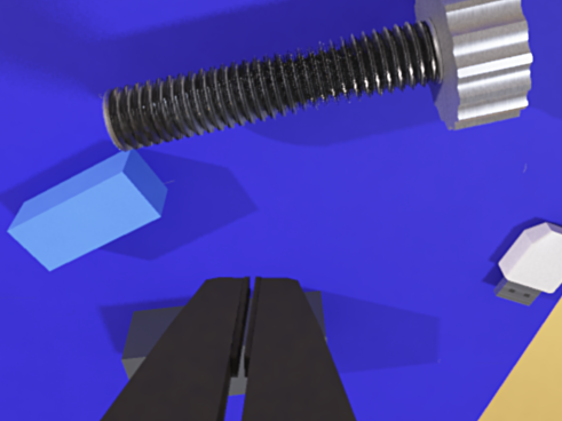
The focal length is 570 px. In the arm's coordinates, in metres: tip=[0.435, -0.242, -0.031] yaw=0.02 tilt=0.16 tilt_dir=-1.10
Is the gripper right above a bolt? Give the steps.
Bolt: pixel (437, 49)
Where the gripper would land: (256, 123)
Offset right in the image: about 0.042 m
Offset up in the image: about 0.031 m
Image right, in the arm's axes = (cos(yaw), sin(yaw)) = (cos(0.02), sin(0.02)) = (1.000, 0.020)
Image up, in the arm's axes = (-sin(yaw), cos(yaw)) = (-0.020, 1.000)
Move = offset right * image right + offset up * image up = 0.042 * (1.000, 0.020) + 0.031 * (-0.020, 1.000) = (0.041, 0.032) m
Target = tip + move = (0.435, -0.242) + (0.041, 0.032) = (0.476, -0.210) m
Length of the move = sqrt(0.041^2 + 0.032^2) = 0.052 m
Lined up (within 0.02 m)? 0.052 >= 0.02, so no
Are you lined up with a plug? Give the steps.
Plug: pixel (538, 262)
Where the gripper would land: (256, 123)
Offset right in the image: about 0.090 m
Offset up in the image: about -0.050 m
Image right, in the arm's axes = (cos(yaw), sin(yaw)) = (cos(0.02), sin(0.02)) = (1.000, 0.020)
Image up, in the arm's axes = (-sin(yaw), cos(yaw)) = (-0.020, 1.000)
Move = offset right * image right + offset up * image up = 0.090 * (1.000, 0.020) + (-0.050) * (-0.020, 1.000) = (0.091, -0.048) m
Target = tip + move = (0.435, -0.242) + (0.091, -0.048) = (0.526, -0.290) m
Length of the move = sqrt(0.091^2 + (-0.048)^2) = 0.103 m
Lined up (within 0.02 m)? 0.103 >= 0.02, so no
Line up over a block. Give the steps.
Block: pixel (89, 209)
Where the gripper would land: (256, 123)
Offset right in the image: about -0.046 m
Offset up in the image: about -0.018 m
Image right, in the arm's axes = (cos(yaw), sin(yaw)) = (cos(0.02), sin(0.02)) = (1.000, 0.020)
Image up, in the arm's axes = (-sin(yaw), cos(yaw)) = (-0.020, 1.000)
Move = offset right * image right + offset up * image up = -0.046 * (1.000, 0.020) + (-0.018) * (-0.020, 1.000) = (-0.046, -0.019) m
Target = tip + move = (0.435, -0.242) + (-0.046, -0.019) = (0.389, -0.261) m
Length of the move = sqrt((-0.046)^2 + (-0.019)^2) = 0.050 m
Lined up already (within 0.02 m)? 0.050 >= 0.02, so no
